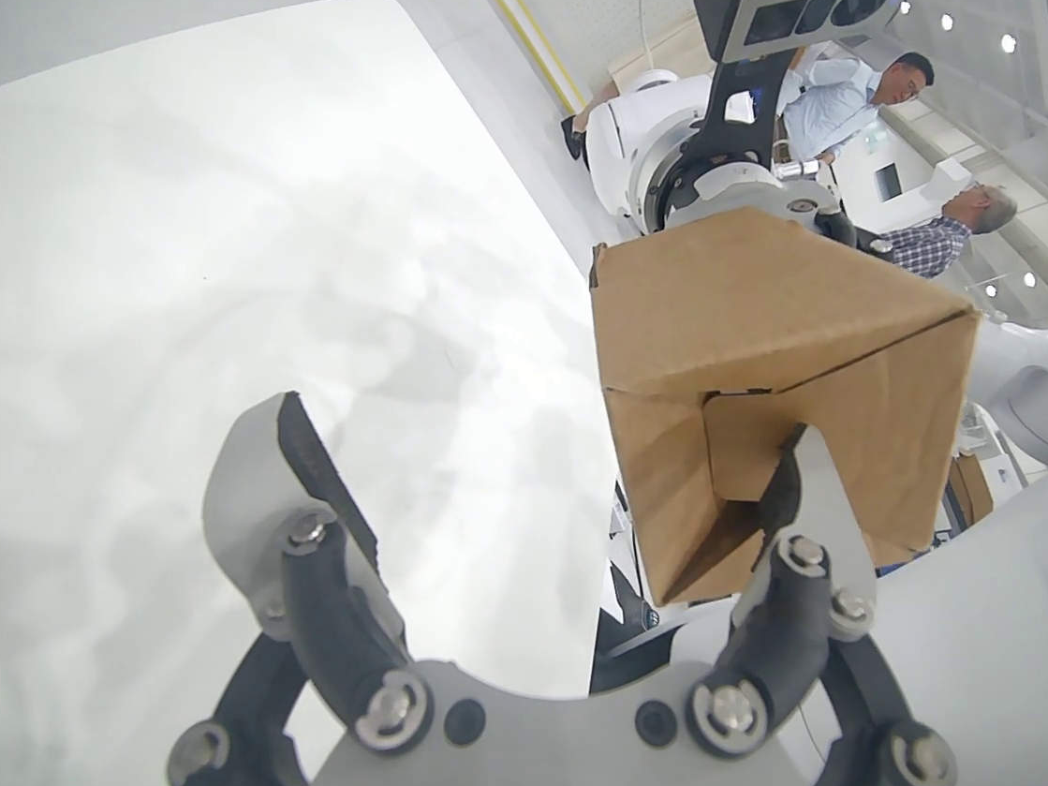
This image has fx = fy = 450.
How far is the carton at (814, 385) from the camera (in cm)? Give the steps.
True size ≈ 8.0 cm
Edges: (611, 426), (972, 354)
Size in the image = √((972 - 611)² + (426 - 354)²) = 368 px
Depth = focal length × true size / size in the image = 450 × 8.0 / 368 = 9.8 cm
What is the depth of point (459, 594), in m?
0.347
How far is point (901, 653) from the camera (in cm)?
37.8
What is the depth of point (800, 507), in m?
0.095
